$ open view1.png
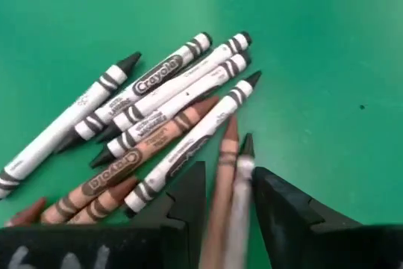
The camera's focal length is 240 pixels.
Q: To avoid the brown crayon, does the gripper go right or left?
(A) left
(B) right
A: (B)
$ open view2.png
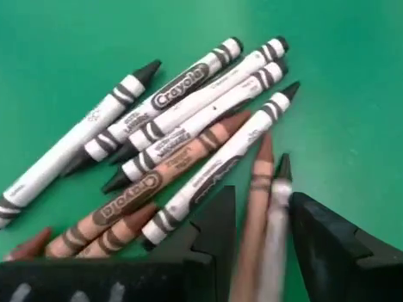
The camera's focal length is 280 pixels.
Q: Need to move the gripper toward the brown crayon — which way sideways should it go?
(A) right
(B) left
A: (B)
